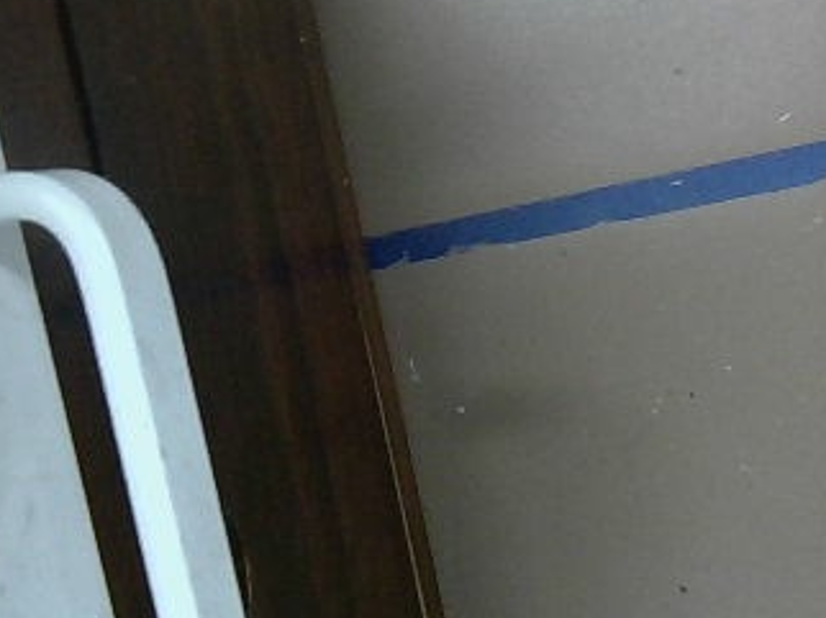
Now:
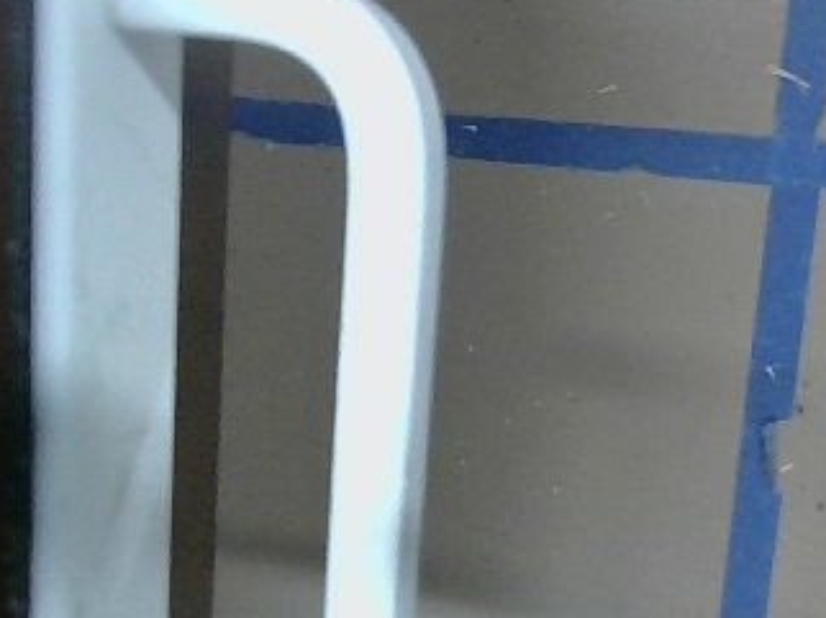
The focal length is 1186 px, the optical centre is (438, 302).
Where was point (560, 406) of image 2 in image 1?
[822, 397]
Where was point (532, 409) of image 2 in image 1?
[798, 406]
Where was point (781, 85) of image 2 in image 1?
out of view
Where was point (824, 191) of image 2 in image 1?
out of view
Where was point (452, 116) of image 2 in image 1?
[659, 180]
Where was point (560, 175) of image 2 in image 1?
[765, 201]
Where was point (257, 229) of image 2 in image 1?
[519, 320]
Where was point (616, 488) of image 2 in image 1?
out of view
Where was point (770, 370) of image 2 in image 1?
out of view
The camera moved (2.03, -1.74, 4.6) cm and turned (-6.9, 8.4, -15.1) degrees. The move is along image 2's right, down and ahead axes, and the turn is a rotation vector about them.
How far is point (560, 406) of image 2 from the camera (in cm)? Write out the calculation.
Match in image 1: (822, 397)
Lens distortion: small
Without the rotation = (822, 397) rotated by (6.9, -8.4, 15.1) degrees = (619, 325)
Disparity in y = 325 − 406 = -81 px
Pixels from centre = 325 − 302 = 23 px
Depth = (focal length × move down − pixels from centre × move ahead) / disparity = (1186 × (-1.74) − 23 × 4.6) / (-81) = (-2063.64 − 105.8) / (-81) = -2169.44 / (-81) = 26.8 cm
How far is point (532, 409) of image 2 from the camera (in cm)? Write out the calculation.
Match in image 1: (798, 406)
Lens distortion: small
Without the rotation = (798, 406) rotated by (6.9, -8.4, 15.1) degrees = (596, 328)
Disparity in y = 328 − 409 = -81 px
Pixels from centre = 328 − 302 = 26 px
Depth = (focal length × move down − pixels from centre × move ahead) / disparity = (1186 × (-1.74) − 26 × 4.6) / (-81) = (-2063.64 − 119.6) / (-81) = -2183.24 / (-81) = 27.0 cm
